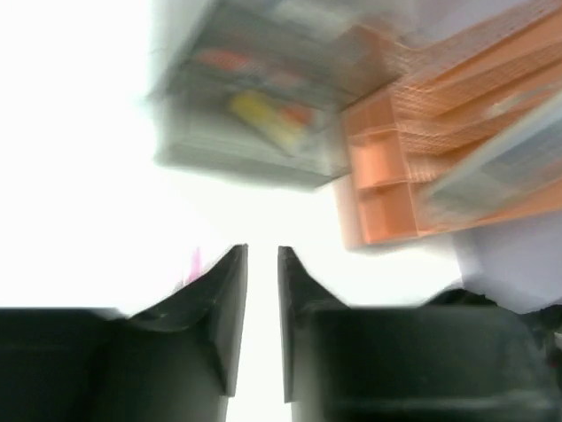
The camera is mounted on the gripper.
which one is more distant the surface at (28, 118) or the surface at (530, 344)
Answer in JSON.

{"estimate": "surface at (28, 118)"}

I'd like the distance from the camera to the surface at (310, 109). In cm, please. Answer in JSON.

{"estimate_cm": 49.5}

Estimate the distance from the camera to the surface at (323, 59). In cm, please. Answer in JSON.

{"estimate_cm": 38.2}

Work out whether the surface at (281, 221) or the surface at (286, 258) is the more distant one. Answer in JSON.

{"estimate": "surface at (281, 221)"}

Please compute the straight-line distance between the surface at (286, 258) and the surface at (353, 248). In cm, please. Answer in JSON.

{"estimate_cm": 39.6}

